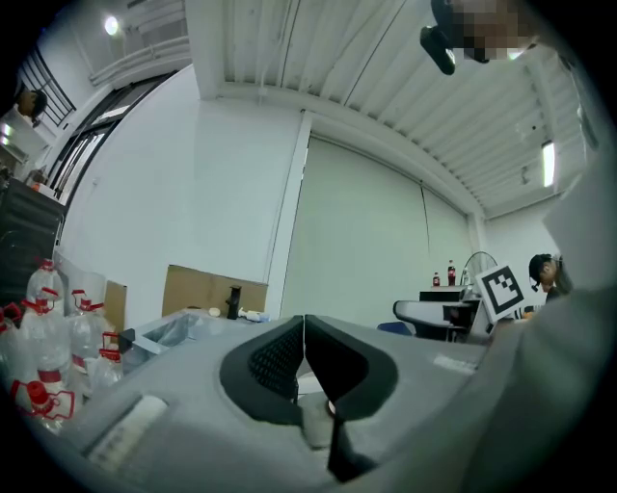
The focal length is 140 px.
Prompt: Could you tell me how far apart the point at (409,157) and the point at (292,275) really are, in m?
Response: 1.997 meters

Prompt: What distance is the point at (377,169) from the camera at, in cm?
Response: 149.7 centimeters

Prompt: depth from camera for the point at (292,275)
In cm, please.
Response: 103.7 centimeters

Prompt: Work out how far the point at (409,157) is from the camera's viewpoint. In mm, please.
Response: 1464 millimeters

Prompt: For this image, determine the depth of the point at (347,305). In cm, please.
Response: 109.9 centimeters

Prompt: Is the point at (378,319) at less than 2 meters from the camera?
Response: yes

